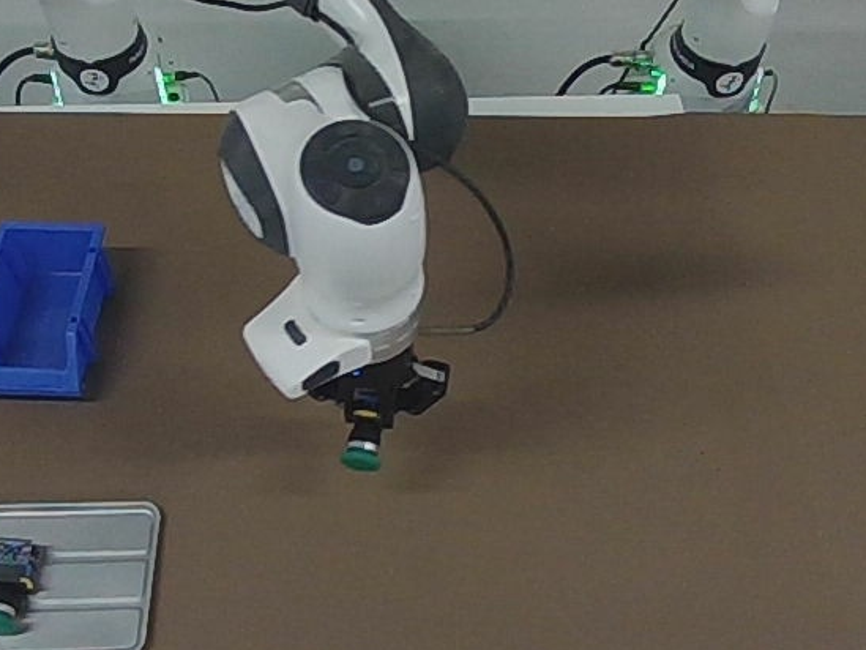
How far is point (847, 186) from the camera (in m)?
1.181
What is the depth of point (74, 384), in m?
0.974
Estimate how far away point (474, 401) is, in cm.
100.3
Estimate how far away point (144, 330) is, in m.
1.047
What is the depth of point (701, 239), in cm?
113.4
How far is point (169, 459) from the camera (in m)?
0.960
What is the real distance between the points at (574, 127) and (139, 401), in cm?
63.8
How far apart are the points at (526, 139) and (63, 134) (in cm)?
58.0
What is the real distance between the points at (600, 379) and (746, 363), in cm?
15.9
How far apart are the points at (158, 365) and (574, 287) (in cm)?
46.3
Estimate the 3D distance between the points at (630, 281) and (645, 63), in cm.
46.9
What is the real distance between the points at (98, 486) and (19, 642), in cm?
15.5
